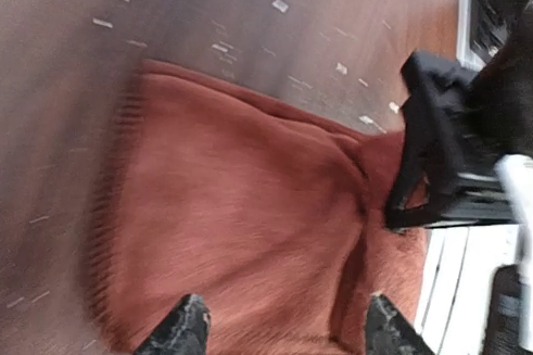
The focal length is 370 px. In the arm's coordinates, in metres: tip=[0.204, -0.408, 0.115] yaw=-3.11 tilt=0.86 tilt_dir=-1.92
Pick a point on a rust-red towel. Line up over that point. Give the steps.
Rust-red towel: at (241, 200)
Going straight down, the gripper lands at: (209, 284)
Gap right in the picture: about 0.015 m
Gap up in the picture: about 0.047 m
Picture right, in the arm's axes = (cos(yaw), sin(yaw)) = (cos(-3.11), sin(-3.11)) = (-1.000, -0.032)
Picture up, in the arm's axes = (-sin(yaw), cos(yaw)) = (0.032, -1.000)
Move = gap right * picture right + gap up * picture up = 0.015 * (-1.000, -0.032) + 0.047 * (0.032, -1.000) = (-0.013, -0.047) m
New position = tip + move = (0.204, -0.408) + (-0.013, -0.047) = (0.191, -0.455) m
Length of the move = sqrt((-0.013)^2 + (-0.047)^2) = 0.049 m
Lined up before moving (within 0.02 m)? 0.049 >= 0.02, so no
